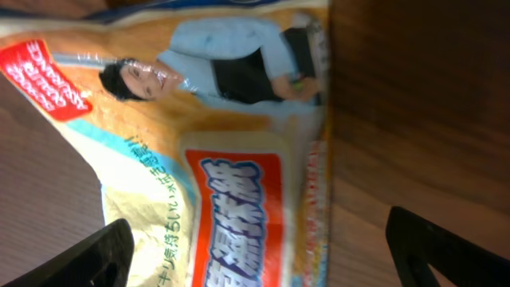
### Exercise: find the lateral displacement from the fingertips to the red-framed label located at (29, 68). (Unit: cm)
11.0 left

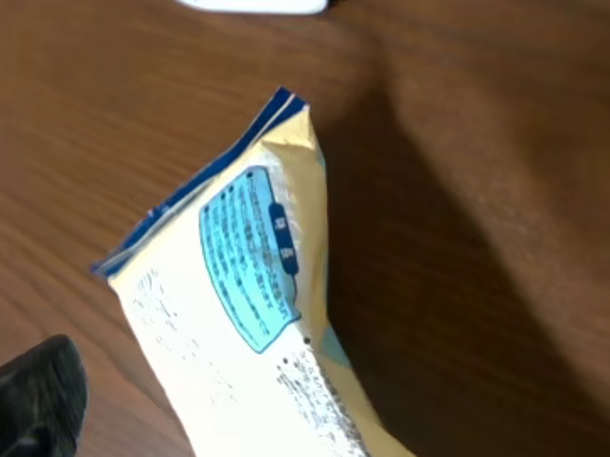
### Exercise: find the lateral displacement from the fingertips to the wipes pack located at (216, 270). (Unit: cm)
4.1 left

